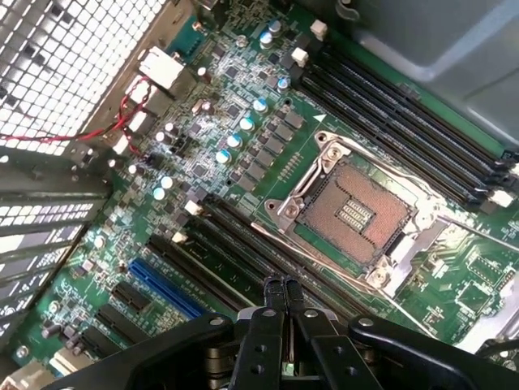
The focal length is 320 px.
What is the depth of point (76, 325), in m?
0.227
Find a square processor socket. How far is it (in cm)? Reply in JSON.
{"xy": [352, 211], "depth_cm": 20.7}
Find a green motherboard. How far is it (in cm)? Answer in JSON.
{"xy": [456, 280], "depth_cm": 20.3}
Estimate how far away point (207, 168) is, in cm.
21.8
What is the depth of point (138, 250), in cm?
22.3
